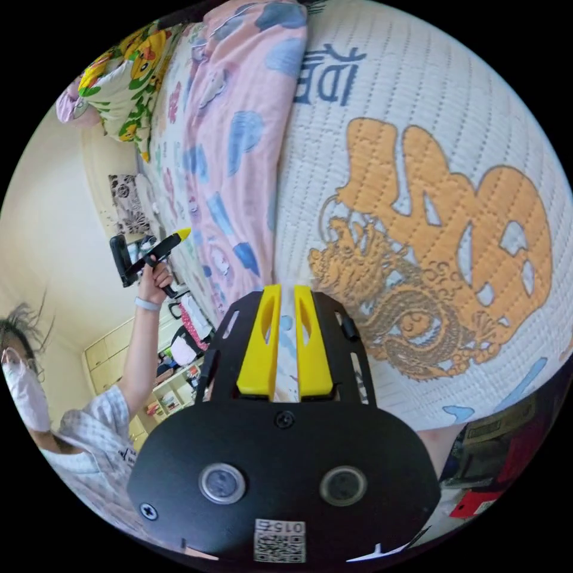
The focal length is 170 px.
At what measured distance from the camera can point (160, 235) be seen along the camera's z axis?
98.2cm

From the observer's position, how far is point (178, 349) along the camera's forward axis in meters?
1.595

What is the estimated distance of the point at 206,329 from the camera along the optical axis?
4.447 ft
